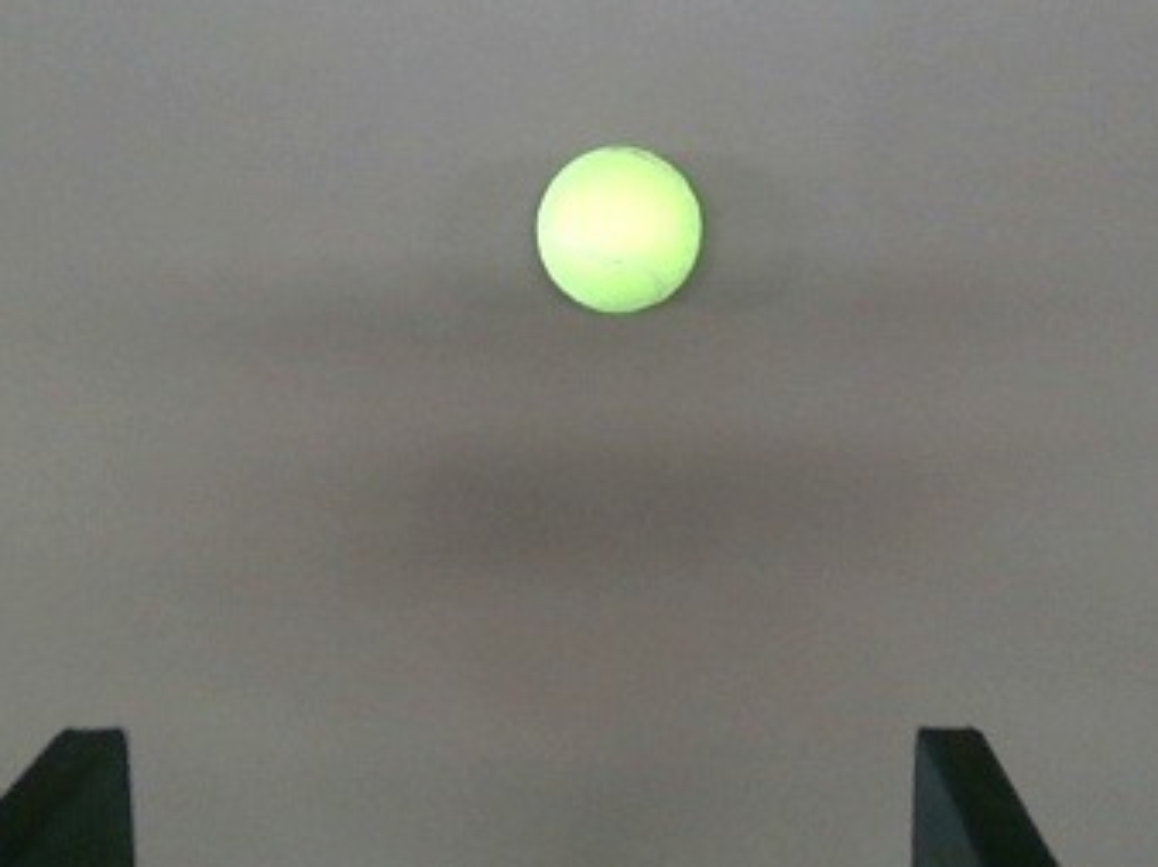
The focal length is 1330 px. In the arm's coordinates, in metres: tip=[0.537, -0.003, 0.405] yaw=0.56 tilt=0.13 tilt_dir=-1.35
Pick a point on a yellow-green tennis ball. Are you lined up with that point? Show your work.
Yellow-green tennis ball: pixel (618, 214)
Where the gripper would land: (622, 214)
Error right in the image ≈ -0.001 m
Error up in the image ≈ 0.000 m
Image right, in the arm's axes = (cos(yaw), sin(yaw)) = (cos(0.56), sin(0.56)) = (0.847, 0.531)
Image up, in the arm's axes = (-sin(yaw), cos(yaw)) = (-0.531, 0.847)
Move = error right · image right + error up · image up = -0.001 · (0.847, 0.531) + 0.000 · (-0.531, 0.847) = (-0.001, -0.001) m
New position = tip + move = (0.537, -0.003) + (-0.001, -0.001) = (0.536, -0.004) m
Length of the move = √((-0.001)² + (-0.001)²) = 0.001 m
Lined up (within 0.02 m)? 0.001 < 0.02, so yes
